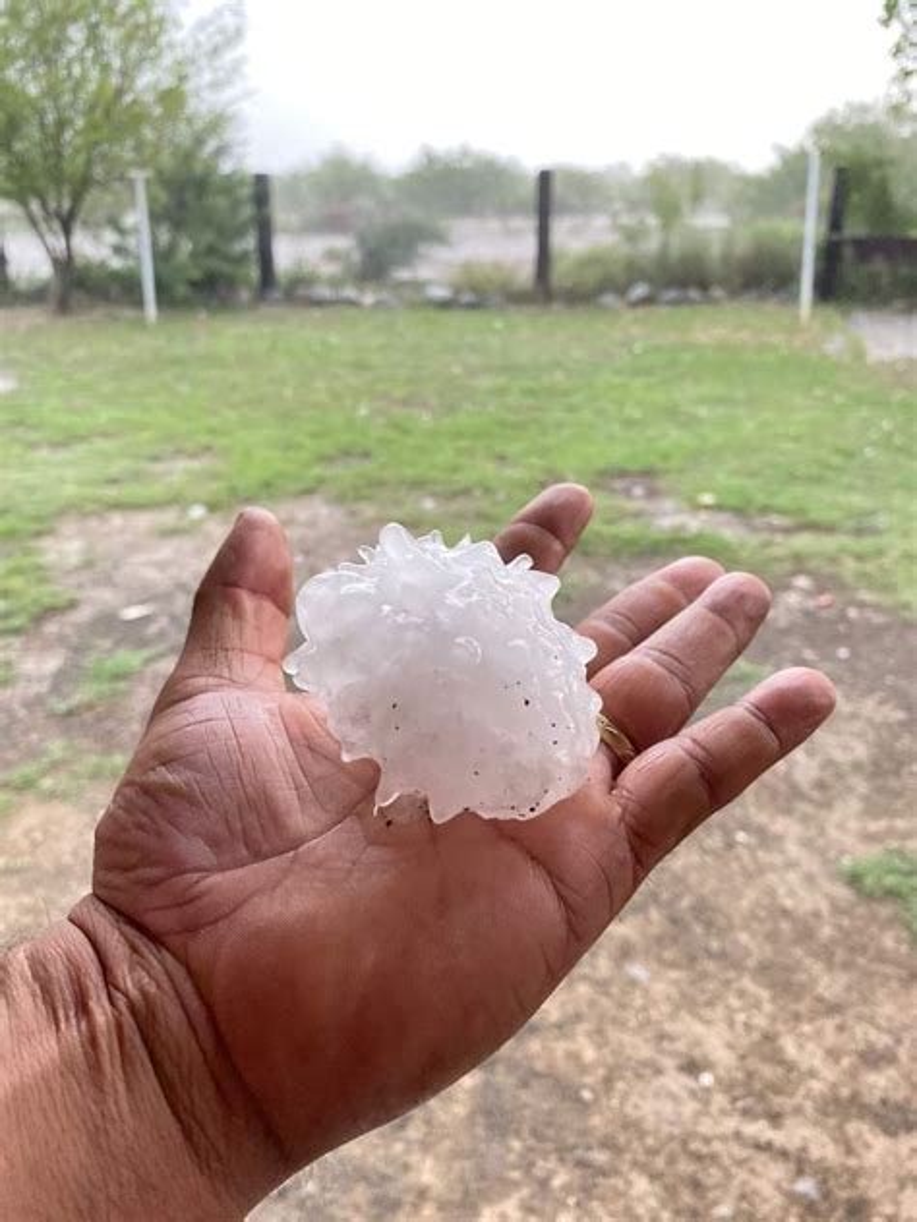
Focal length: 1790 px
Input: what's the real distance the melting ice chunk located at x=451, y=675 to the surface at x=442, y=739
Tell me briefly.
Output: I get 1.3 centimeters.
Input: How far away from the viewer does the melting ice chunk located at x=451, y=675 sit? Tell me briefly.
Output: Depth: 37.0 centimeters.
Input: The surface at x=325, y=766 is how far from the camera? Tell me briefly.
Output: Roughly 41.0 centimeters from the viewpoint.
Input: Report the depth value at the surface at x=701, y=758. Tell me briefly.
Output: It's roughly 40.4 centimeters from the lens.
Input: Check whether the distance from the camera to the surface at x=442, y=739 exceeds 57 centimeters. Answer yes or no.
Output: No
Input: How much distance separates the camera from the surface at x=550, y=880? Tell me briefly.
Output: 38.6 centimeters, roughly.
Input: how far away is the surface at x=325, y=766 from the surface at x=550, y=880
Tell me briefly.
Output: About 6.0 centimeters apart.
